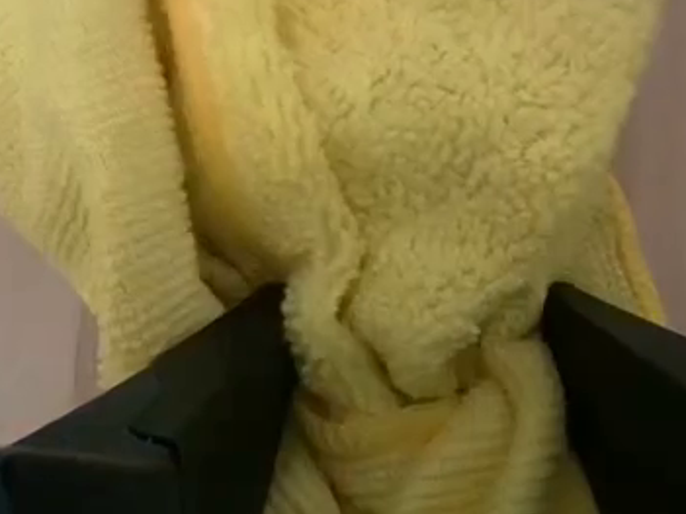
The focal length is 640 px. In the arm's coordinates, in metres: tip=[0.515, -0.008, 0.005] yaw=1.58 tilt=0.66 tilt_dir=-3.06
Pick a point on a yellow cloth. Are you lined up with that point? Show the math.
Yellow cloth: at (376, 12)
Where the gripper would land if it went straight down: (418, 325)
Offset right in the image ≈ -0.007 m
Offset up in the image ≈ 0.041 m
Image right, in the arm's axes = (cos(yaw), sin(yaw)) = (cos(1.58), sin(1.58)) = (-0.009, 1.000)
Image up, in the arm's axes = (-sin(yaw), cos(yaw)) = (-1.000, -0.009)
Move = offset right × image right + offset up × image up = -0.007 × (-0.009, 1.000) + 0.041 × (-1.000, -0.009) = (-0.041, -0.007) m
New position = tip + move = (0.515, -0.008) + (-0.041, -0.007) = (0.474, -0.015) m
Length of the move = √((-0.041)² + (-0.007)²) = 0.042 m
Lined up (within 0.02 m)? 0.042 ≥ 0.02, so no
